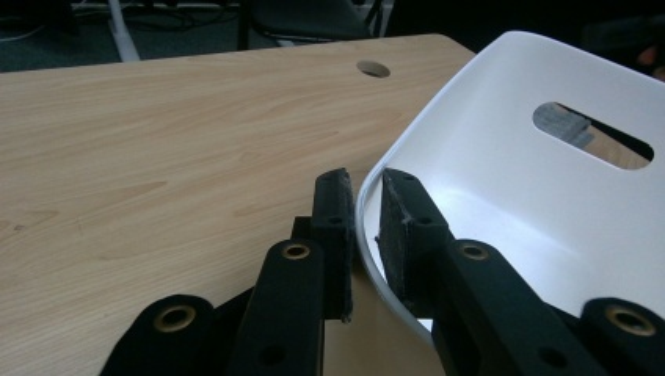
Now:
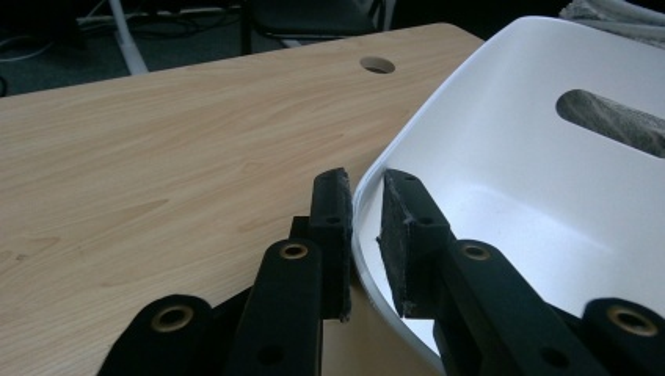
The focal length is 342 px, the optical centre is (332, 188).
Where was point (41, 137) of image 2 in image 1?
[41, 114]
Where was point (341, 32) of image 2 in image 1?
[337, 36]
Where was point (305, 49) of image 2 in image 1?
[303, 48]
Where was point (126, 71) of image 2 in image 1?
[118, 60]
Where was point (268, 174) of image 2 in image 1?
[265, 164]
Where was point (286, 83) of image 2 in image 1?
[284, 80]
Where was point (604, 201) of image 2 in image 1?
[578, 205]
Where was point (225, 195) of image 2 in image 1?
[222, 180]
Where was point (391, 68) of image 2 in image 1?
[386, 72]
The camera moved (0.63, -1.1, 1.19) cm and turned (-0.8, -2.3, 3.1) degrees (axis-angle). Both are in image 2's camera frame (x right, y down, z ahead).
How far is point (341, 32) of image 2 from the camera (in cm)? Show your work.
Same point in image 1: (337, 36)
Lens distortion: small
Corrected for the turn = (337, 36) rotated by (0.8, 2.3, -3.1) degrees = (342, 30)
Shift in y = 30 - 32 = -2 px, too small to triangulate
Depth: about 99.2 cm
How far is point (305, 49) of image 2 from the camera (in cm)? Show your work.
Same point in image 1: (303, 48)
Lens distortion: small
Corrected for the turn = (303, 48) rotated by (0.8, 2.3, -3.1) degrees = (309, 44)
Shift in y = 44 - 49 = -5 px, too small to triangulate
Depth: about 47.6 cm
